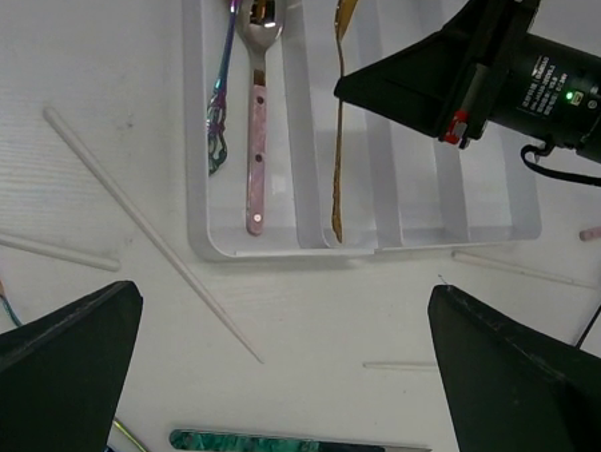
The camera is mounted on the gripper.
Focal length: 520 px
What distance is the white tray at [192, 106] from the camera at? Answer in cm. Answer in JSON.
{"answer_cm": 37.9}
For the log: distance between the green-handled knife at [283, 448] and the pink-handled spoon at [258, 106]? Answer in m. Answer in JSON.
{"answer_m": 0.258}
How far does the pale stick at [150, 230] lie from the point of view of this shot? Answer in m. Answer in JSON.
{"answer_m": 0.361}
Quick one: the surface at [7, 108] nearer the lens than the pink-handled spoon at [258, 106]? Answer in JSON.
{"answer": true}
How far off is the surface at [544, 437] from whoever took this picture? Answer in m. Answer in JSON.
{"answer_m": 0.080}
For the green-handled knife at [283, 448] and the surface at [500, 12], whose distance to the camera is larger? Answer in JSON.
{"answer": "green-handled knife at [283, 448]"}
